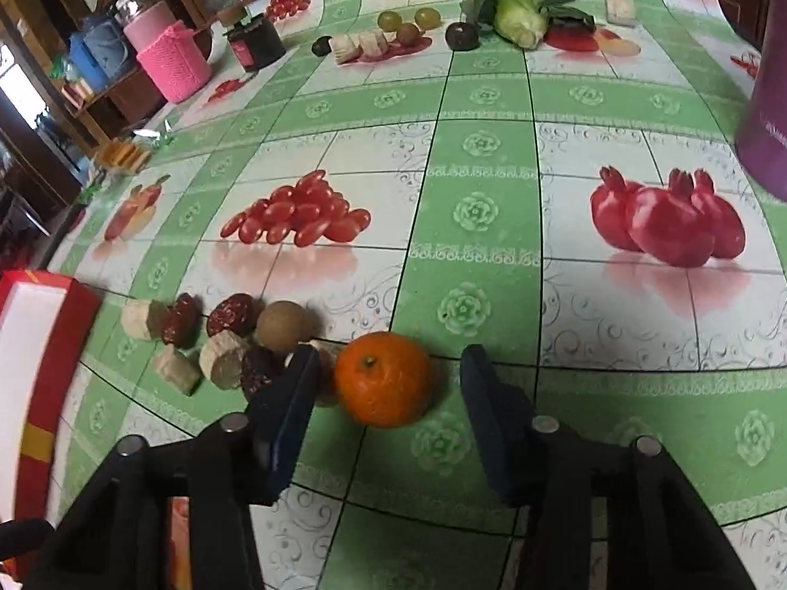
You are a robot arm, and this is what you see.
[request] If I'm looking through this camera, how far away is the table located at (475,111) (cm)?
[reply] 20.4 cm
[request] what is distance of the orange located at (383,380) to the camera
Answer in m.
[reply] 0.103 m
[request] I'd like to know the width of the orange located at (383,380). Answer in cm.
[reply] 3.2 cm
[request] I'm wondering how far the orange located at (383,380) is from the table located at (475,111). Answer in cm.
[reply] 17.2 cm
